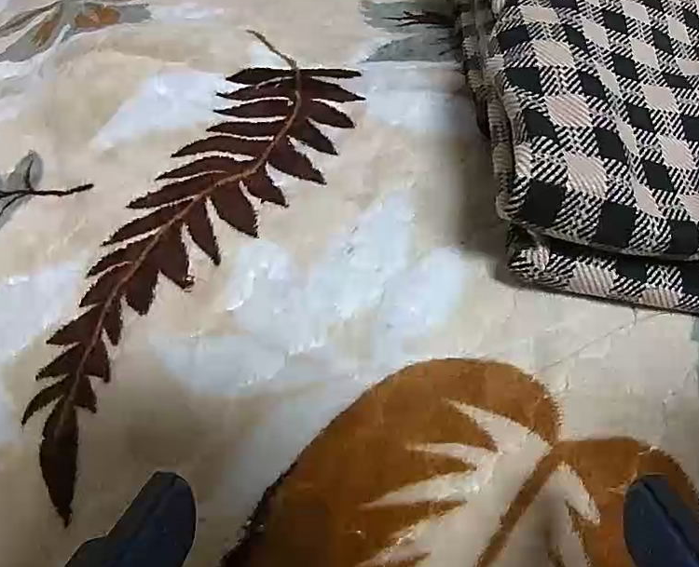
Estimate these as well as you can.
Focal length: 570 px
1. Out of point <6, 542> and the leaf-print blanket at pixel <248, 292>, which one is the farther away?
the leaf-print blanket at pixel <248, 292>
